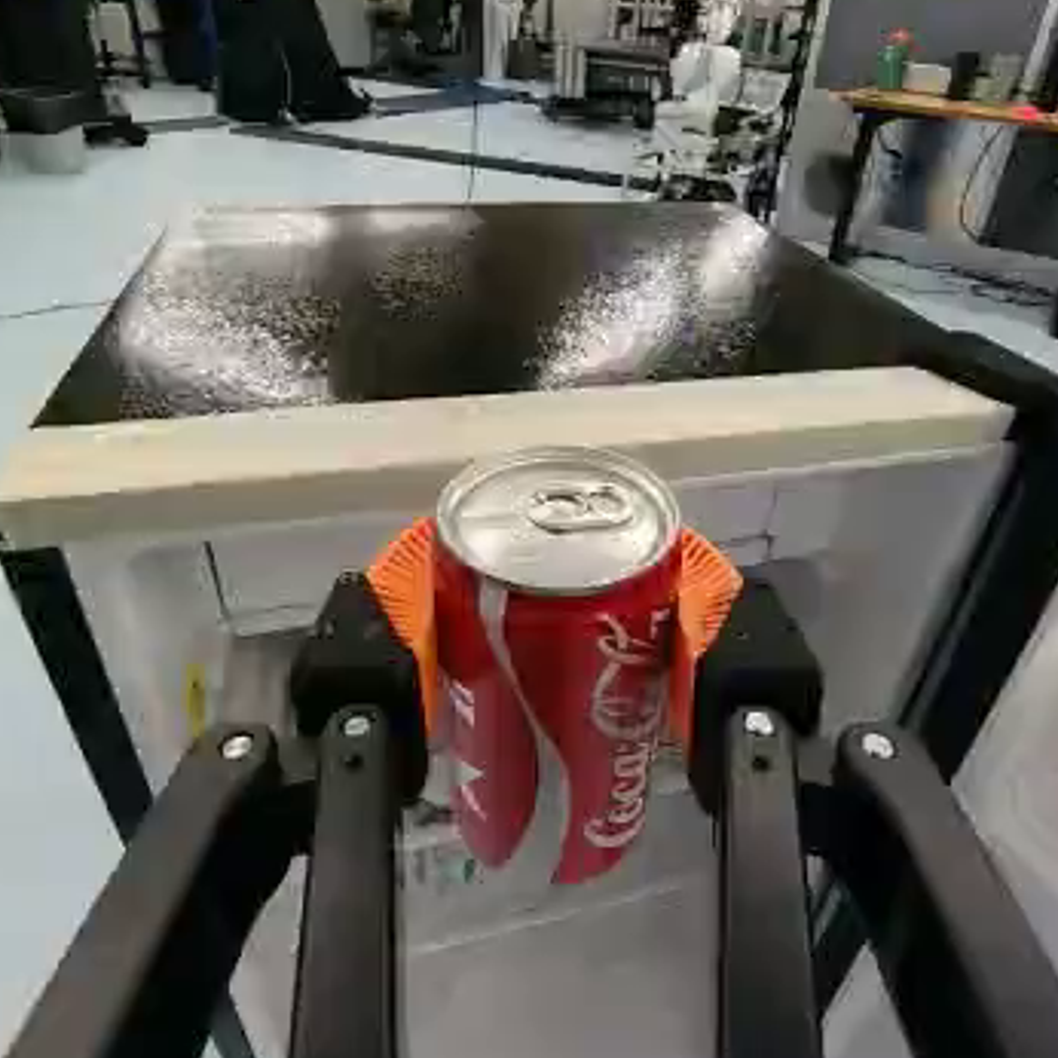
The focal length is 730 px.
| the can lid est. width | 5.2 cm |
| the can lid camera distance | 16.0 cm |
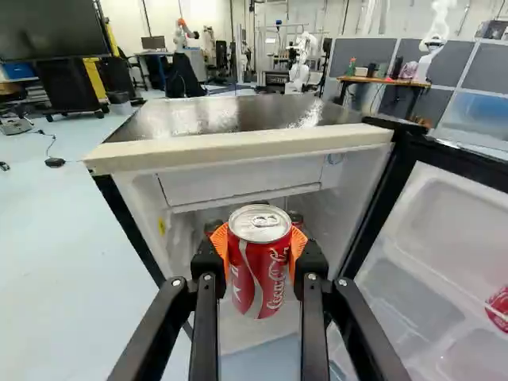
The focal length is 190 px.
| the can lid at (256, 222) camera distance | 16.0 cm |
